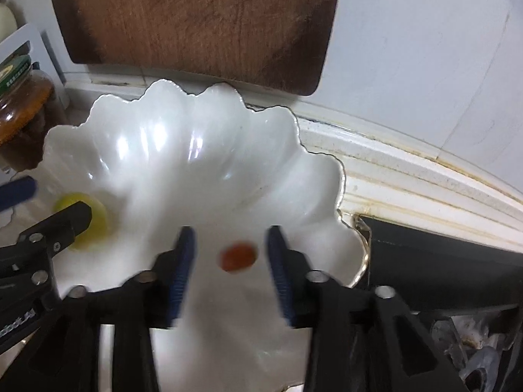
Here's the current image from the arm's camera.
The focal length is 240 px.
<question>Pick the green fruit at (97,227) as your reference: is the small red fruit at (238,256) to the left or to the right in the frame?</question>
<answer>Right</answer>
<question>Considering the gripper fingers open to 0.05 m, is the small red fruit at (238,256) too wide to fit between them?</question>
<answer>No</answer>
